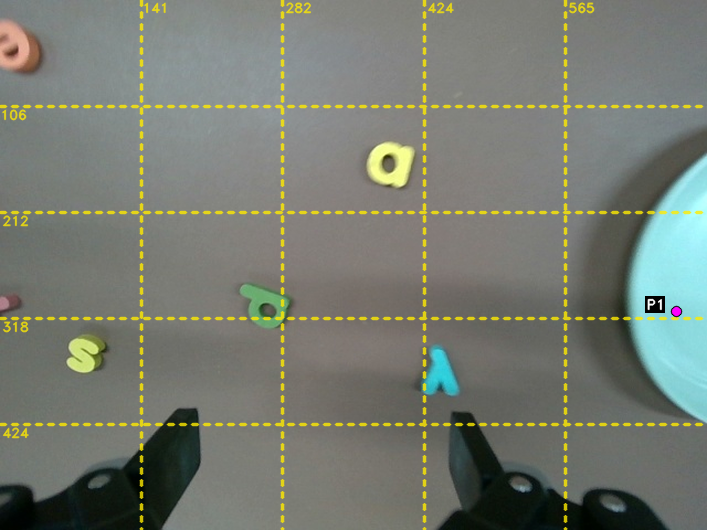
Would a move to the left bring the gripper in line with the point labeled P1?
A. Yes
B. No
B.
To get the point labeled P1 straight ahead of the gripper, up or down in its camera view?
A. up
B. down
A.
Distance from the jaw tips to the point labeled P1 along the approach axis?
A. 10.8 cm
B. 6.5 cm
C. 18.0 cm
A.
